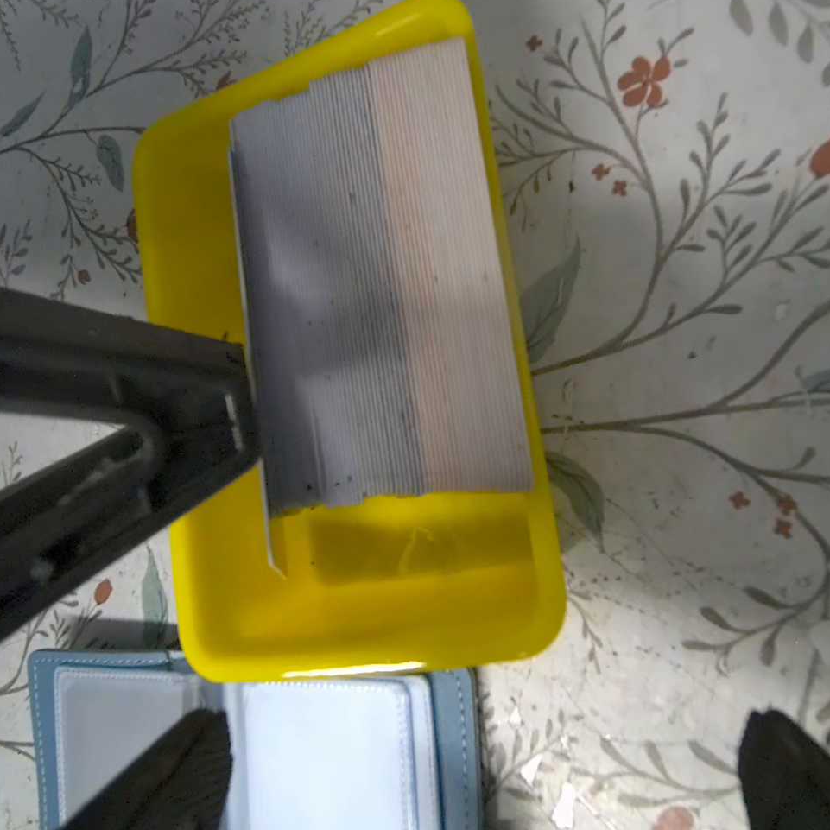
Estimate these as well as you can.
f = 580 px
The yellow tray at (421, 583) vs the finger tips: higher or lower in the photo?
higher
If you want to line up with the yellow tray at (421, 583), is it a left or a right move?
left
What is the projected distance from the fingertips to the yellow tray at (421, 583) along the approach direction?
0.057 meters
